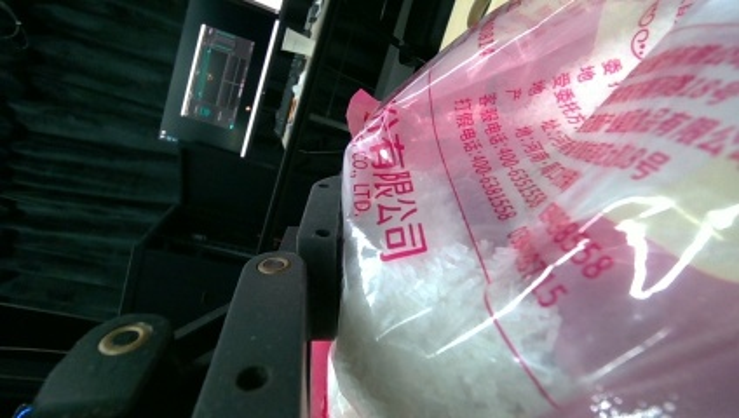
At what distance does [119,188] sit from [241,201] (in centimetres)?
75.8

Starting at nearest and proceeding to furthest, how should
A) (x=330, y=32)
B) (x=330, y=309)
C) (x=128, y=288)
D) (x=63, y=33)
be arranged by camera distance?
(x=330, y=309), (x=330, y=32), (x=128, y=288), (x=63, y=33)

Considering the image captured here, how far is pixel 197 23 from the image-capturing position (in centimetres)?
148.6

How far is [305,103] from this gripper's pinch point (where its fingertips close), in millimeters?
1117

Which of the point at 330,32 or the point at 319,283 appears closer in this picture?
the point at 319,283

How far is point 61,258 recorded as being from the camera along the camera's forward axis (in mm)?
2025

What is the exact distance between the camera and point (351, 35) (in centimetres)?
170.5

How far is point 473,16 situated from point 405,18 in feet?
2.60

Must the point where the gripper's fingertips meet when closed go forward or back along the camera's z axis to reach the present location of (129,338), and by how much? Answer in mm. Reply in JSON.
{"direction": "back", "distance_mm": 56}

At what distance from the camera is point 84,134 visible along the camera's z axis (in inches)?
74.24

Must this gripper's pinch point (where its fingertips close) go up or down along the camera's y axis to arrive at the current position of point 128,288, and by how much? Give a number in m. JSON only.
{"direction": "down", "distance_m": 0.304}

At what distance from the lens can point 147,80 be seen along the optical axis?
1.85 metres

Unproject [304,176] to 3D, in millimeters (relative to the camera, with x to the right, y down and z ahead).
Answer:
(-281, -140, 1678)

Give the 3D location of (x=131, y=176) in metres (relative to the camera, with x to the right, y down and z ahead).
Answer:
(-1.229, -0.164, 1.955)

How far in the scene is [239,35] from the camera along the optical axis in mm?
1515

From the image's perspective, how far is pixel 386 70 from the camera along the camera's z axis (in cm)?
160.1

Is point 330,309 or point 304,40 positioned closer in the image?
point 330,309

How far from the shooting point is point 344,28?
1694 millimetres

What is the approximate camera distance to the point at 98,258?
2043mm

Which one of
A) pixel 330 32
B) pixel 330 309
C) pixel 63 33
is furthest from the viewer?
pixel 63 33

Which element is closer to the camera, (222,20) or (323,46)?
(323,46)

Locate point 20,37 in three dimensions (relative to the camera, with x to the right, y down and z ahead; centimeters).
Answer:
(-163.4, -80.5, 176.9)

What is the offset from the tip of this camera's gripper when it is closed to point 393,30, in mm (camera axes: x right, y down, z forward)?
(70, -567, 1071)

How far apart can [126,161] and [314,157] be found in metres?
1.04

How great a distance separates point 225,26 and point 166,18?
0.53 m

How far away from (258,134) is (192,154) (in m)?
0.30

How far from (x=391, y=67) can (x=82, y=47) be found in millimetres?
1496
